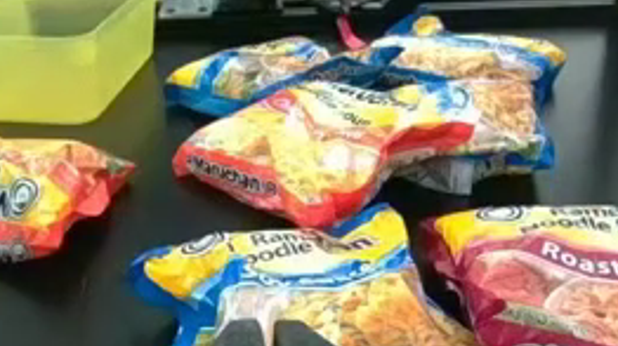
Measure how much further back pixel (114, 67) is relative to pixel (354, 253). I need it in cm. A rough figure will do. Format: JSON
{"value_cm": 26}
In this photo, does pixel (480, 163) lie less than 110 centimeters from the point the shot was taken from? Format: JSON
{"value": true}
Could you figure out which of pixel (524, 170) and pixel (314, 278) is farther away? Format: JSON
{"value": "pixel (524, 170)"}
